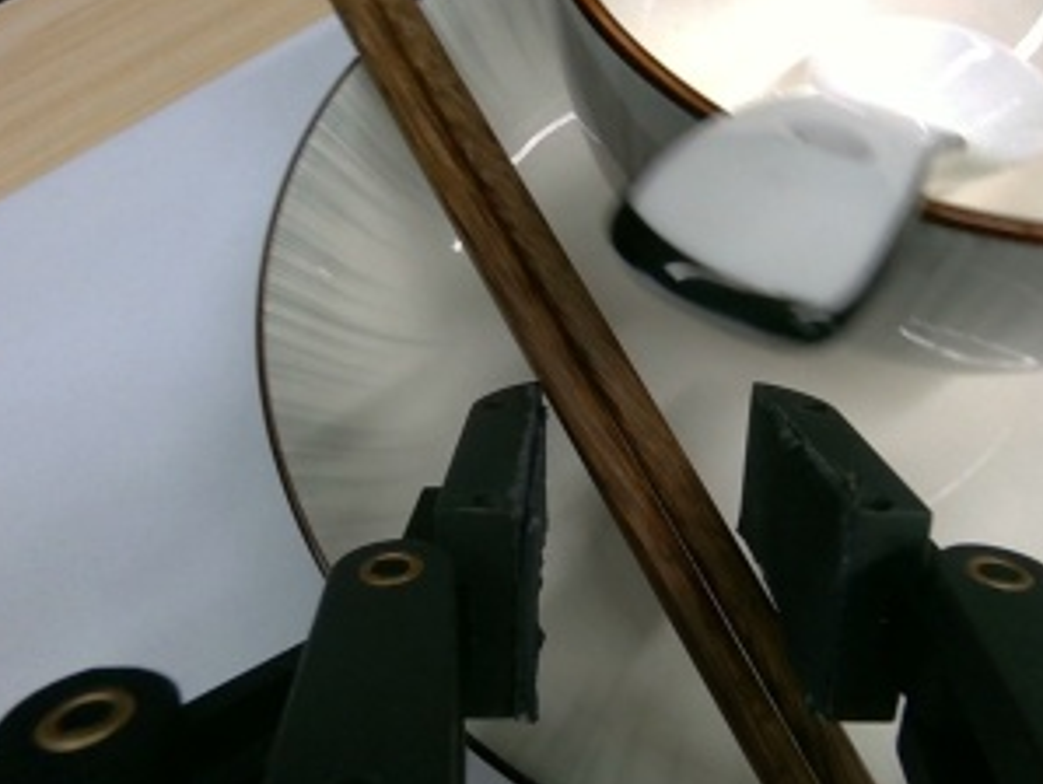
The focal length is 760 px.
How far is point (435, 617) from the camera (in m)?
0.060
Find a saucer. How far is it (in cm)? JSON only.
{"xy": [365, 295], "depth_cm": 13.2}
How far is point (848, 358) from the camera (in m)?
0.138
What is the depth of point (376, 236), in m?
0.136
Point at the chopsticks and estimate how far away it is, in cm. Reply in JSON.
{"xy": [575, 355], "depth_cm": 9.4}
